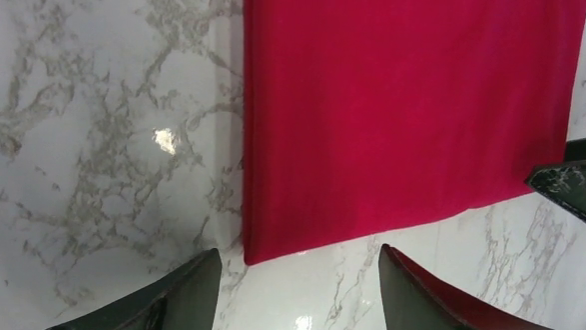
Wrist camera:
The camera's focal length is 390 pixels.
left/right shift for the red cloth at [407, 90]	right: 5.2 cm
the red cloth along-axis offset from the jaw tips	7.9 cm
